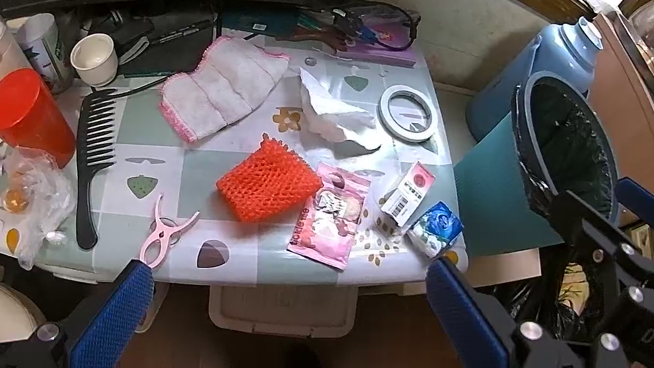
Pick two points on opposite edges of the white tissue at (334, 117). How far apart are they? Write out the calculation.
Actual size ≈ 13.4 cm
Opposite edges: (302, 96), (379, 146)
Apparent size = √((379 − 302)² + (146 − 96)²) = 92 px
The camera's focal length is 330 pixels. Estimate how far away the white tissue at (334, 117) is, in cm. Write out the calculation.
Depth = focal length × actual size / apparent size = 330 × 13.4 / 92 = 48.1 cm
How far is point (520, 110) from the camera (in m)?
0.34
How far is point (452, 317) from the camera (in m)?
0.09
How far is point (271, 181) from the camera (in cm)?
41.1
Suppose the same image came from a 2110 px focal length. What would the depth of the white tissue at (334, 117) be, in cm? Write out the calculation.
Depth = focal length × actual size / apparent size = 2110 × 13.4 / 92 = 307.3 cm
